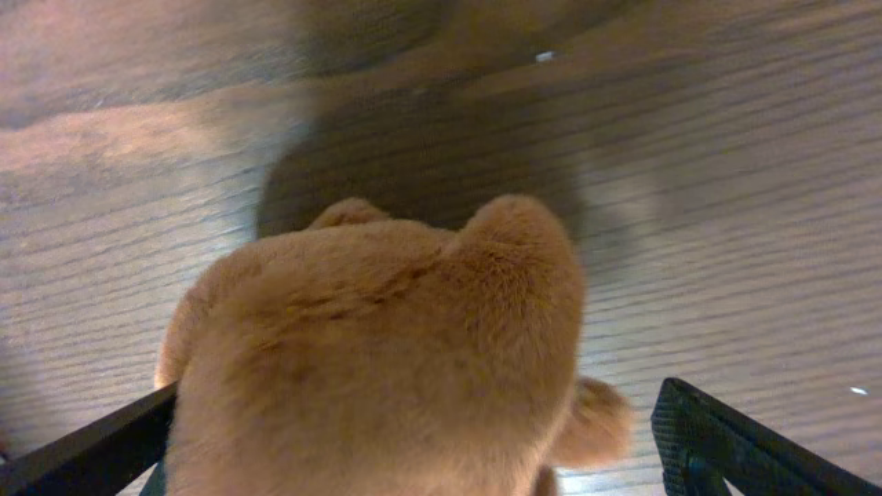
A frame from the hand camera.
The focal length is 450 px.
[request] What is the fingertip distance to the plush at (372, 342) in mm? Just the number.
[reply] 28
